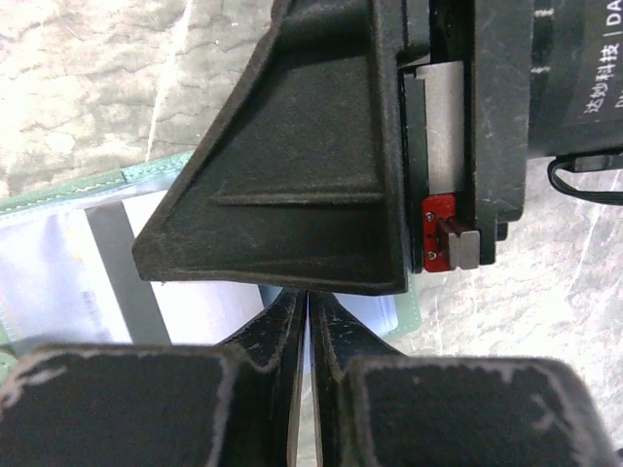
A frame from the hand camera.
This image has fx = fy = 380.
the point at column 480, row 133 camera depth:
7.1 cm
sensor-to-point at column 353, row 201 distance:
8.9 cm
farther item, the point at column 418, row 264 vs the point at column 519, row 56:
the point at column 418, row 264
camera range to the point at column 240, row 129:
9.5 cm
range the point at column 480, row 133 to the point at column 240, row 129:
5.5 cm
